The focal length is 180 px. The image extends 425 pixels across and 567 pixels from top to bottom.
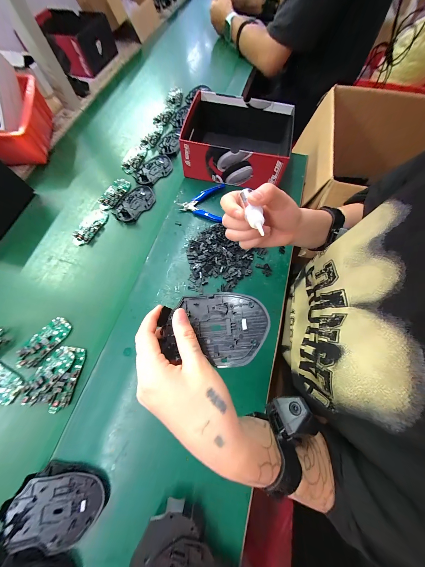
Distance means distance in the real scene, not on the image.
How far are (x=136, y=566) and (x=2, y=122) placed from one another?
0.82 m

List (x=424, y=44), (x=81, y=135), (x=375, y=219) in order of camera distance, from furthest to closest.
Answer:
(x=424, y=44), (x=81, y=135), (x=375, y=219)

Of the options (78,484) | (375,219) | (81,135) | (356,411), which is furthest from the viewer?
(81,135)

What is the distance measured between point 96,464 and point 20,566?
4.07 inches

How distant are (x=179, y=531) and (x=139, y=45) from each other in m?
1.37

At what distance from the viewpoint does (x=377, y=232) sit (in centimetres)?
20.7

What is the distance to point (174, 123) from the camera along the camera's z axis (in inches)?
21.53

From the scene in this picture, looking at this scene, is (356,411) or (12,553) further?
(12,553)

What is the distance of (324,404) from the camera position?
240mm

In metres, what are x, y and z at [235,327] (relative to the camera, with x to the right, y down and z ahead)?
(0.024, 0.045, 0.186)

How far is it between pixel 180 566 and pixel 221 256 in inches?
17.44

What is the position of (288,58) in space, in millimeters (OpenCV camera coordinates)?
(280, -828, 664)

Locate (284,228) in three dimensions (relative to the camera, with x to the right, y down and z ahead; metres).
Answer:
(0.099, -0.075, 0.249)

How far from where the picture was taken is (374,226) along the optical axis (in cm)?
21.2

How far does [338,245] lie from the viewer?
0.25 meters

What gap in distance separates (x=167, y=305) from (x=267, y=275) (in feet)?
0.70

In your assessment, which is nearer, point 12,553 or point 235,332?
point 235,332

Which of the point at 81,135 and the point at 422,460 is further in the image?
the point at 81,135

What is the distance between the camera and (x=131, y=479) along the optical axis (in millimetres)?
263

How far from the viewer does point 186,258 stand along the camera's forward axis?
1.268 feet

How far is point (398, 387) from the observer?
0.16 m

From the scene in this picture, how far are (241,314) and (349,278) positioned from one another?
6.04 inches

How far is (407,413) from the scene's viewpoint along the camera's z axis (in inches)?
5.91
